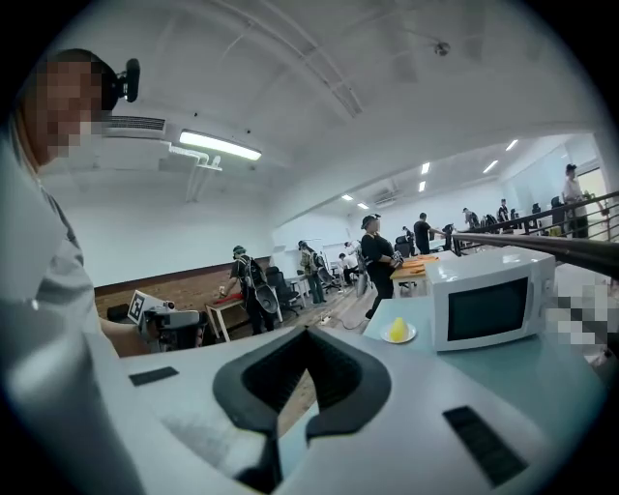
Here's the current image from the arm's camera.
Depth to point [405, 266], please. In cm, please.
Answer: Looks like 165 centimeters.
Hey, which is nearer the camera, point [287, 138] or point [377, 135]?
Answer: That would be point [377, 135].
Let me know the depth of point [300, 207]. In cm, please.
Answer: 299 centimeters.
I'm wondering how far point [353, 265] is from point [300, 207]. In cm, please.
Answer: I get 231 centimeters.
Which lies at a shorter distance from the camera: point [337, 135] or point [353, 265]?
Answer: Point [337, 135] is the nearer one.
